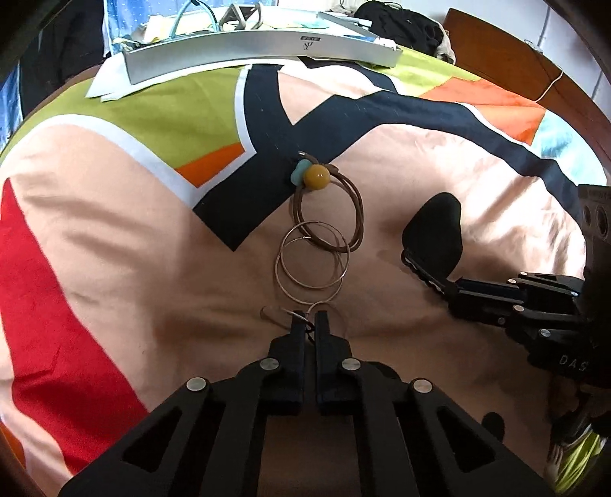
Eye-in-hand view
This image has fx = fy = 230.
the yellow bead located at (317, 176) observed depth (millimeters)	148
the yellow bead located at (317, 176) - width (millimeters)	18
